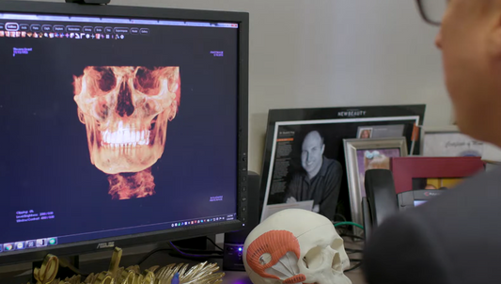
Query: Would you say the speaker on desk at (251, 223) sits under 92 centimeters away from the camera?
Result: No
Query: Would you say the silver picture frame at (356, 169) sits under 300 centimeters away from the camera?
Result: Yes
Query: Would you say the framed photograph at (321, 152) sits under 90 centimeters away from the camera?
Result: No
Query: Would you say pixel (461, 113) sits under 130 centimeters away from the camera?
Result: Yes
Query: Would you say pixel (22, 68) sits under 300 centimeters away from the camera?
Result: Yes
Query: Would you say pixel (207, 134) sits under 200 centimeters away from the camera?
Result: Yes
